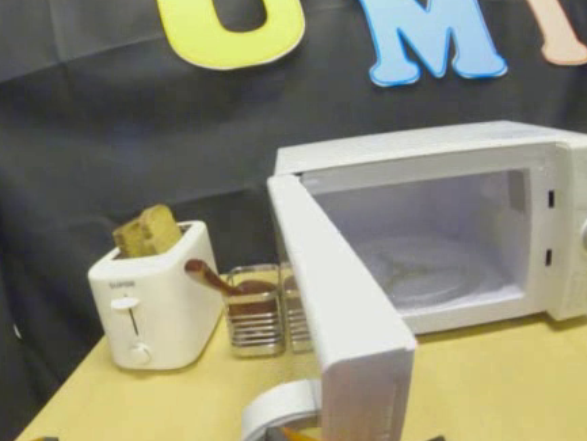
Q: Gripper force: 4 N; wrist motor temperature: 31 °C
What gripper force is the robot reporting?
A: The robot reports a gripper force of 4 N.
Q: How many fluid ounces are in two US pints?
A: Two US pints contain 32 US fluid ounces.
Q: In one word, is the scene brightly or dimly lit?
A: Brightly
Q: depth of the small metal rack seen at (256, 308)
A: Estimated at 0.558 metres.
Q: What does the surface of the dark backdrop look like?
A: It looks plain and slightly wrinkled, like hanging cloth.
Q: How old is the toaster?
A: I can't tell the toaster's age from a photo.
